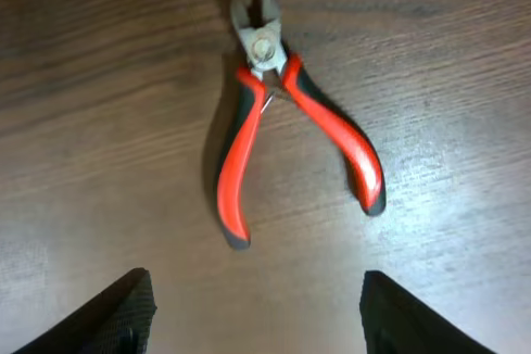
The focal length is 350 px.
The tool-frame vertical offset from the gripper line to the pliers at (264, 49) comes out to 5 centimeters up.
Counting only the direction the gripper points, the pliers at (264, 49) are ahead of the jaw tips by 6 centimeters.
